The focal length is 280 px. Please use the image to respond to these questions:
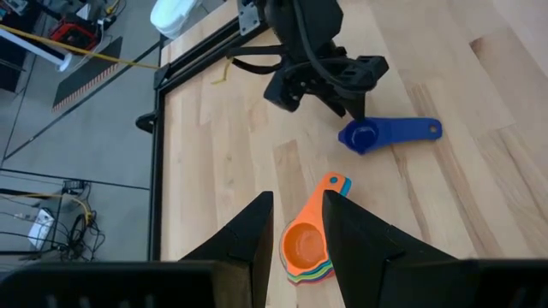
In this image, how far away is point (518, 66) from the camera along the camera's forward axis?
0.339 m

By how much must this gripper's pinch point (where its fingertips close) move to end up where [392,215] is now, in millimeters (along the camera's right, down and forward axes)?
(143, 58, 253)

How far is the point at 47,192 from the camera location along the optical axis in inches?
117.09

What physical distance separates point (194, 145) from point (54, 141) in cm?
391.5

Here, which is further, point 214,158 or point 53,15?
point 53,15

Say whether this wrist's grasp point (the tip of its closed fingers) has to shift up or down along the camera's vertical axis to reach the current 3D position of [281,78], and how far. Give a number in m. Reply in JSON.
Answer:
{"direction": "up", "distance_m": 0.114}

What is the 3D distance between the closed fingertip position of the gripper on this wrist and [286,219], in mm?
344

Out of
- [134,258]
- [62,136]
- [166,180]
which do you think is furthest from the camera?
[62,136]

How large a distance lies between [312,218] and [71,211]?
10.404 feet

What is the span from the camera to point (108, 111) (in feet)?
9.654

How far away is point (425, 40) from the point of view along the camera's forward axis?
1.350 feet

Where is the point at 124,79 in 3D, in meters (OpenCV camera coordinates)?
(-1.633, -0.826, 2.965)

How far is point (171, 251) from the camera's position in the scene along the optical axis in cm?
55.9

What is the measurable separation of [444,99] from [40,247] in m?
3.442

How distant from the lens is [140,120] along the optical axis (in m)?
0.717

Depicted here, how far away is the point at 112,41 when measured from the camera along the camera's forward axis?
349.0cm

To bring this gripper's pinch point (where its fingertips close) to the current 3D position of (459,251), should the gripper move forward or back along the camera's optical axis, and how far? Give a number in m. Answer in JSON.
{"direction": "forward", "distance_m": 0.204}

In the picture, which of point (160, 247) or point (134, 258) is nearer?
point (160, 247)

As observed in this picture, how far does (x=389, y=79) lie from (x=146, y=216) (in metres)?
2.109

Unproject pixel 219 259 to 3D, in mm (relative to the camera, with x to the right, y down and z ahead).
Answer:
(-12, 21, 57)

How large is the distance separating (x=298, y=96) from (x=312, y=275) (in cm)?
21.8

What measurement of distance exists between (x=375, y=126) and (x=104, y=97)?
11.403 ft

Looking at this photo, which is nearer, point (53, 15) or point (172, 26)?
point (172, 26)

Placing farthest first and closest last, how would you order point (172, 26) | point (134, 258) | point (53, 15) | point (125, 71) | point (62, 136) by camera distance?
point (53, 15) → point (62, 136) → point (125, 71) → point (134, 258) → point (172, 26)

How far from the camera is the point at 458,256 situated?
0.312 m

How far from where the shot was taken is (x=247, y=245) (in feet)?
0.208

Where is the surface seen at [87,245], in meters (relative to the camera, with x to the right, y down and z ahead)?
(-1.659, 0.781, 2.417)
